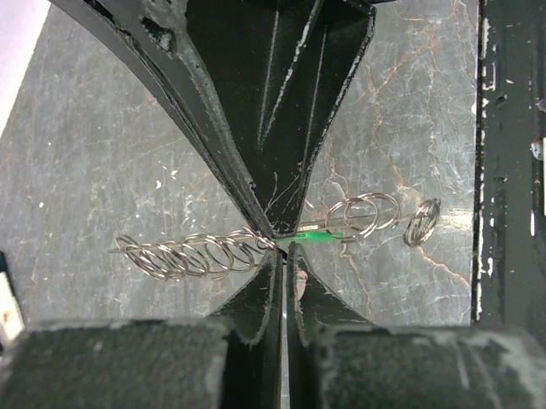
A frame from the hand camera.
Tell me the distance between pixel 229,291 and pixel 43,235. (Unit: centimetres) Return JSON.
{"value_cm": 30.2}
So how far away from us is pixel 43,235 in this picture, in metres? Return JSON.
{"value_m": 0.513}
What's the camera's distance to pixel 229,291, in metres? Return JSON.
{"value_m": 0.380}
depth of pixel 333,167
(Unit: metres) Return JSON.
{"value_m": 0.375}
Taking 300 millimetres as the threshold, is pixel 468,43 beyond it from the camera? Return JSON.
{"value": true}
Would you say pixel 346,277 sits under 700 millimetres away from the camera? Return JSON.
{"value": true}
